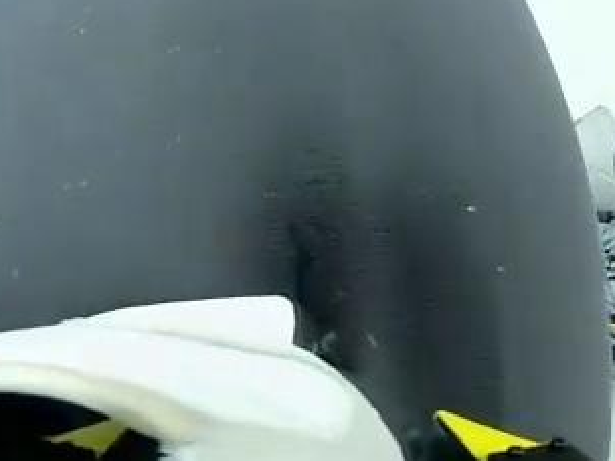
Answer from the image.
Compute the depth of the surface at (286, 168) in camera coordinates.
15.5 centimetres
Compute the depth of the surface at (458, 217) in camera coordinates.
15.8 centimetres
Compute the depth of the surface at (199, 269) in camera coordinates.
14.6 centimetres
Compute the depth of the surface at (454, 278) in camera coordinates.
15.3 centimetres
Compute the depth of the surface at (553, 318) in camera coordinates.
15.4 centimetres
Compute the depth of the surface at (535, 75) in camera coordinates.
17.5 centimetres
